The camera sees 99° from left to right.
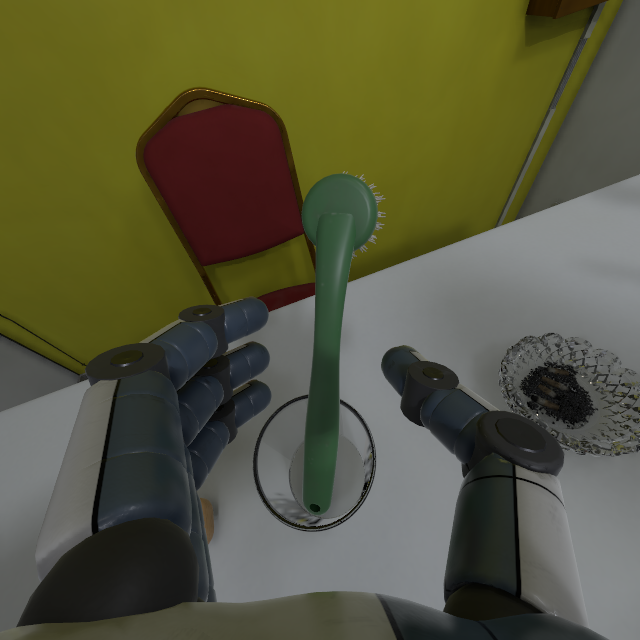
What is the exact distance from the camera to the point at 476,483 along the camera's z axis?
0.070 m

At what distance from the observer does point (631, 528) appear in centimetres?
20.1

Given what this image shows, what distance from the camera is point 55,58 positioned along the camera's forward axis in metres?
0.553

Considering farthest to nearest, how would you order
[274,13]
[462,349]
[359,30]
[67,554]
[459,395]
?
1. [359,30]
2. [274,13]
3. [462,349]
4. [459,395]
5. [67,554]

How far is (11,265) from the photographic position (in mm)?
809

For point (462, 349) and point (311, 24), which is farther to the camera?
point (311, 24)

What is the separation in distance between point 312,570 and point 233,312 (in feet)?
0.734

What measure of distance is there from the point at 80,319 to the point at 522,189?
6.276ft

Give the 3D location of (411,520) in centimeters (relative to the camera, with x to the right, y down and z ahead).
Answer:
(7.4, 16.2, 22.1)

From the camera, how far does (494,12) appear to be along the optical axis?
72.2 centimetres

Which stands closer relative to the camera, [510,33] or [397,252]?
[510,33]

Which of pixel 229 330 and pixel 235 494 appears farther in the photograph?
pixel 235 494

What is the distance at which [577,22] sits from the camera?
80.1 centimetres

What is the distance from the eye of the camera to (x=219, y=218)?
0.735 meters

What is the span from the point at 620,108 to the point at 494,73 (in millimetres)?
439

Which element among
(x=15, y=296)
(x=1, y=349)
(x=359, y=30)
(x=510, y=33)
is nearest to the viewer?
(x=359, y=30)

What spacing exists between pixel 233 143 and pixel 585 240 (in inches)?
27.71

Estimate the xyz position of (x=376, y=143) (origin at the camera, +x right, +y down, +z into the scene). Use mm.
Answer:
(182, -568, 878)

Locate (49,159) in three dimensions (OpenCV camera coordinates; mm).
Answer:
(-657, -390, 662)

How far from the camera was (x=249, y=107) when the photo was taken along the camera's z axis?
24.87 inches

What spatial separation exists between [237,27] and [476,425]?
0.879m

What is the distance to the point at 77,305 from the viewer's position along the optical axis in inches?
38.23

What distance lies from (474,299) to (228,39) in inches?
30.19
